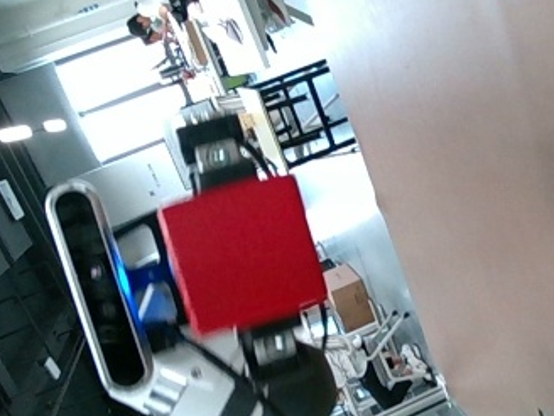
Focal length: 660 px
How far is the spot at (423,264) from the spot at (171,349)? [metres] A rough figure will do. 0.90
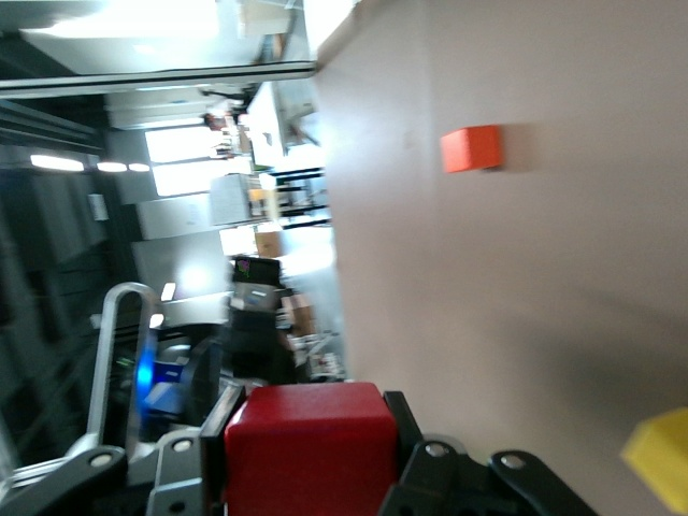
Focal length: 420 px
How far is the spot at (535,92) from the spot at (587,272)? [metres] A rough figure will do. 0.19
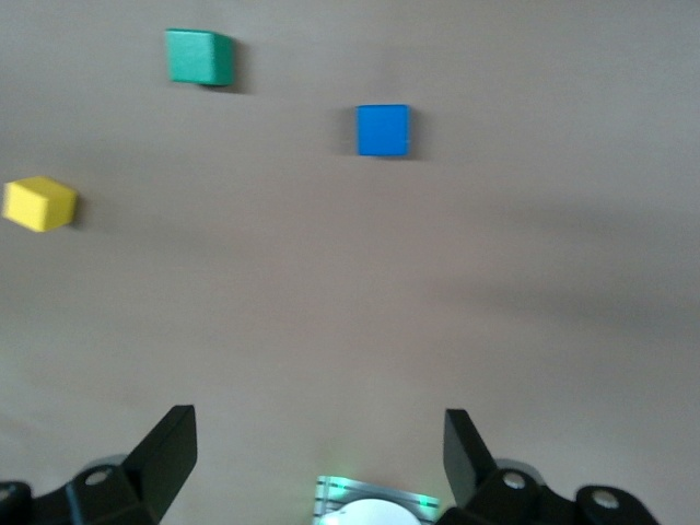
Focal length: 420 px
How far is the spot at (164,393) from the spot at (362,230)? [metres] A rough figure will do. 0.42
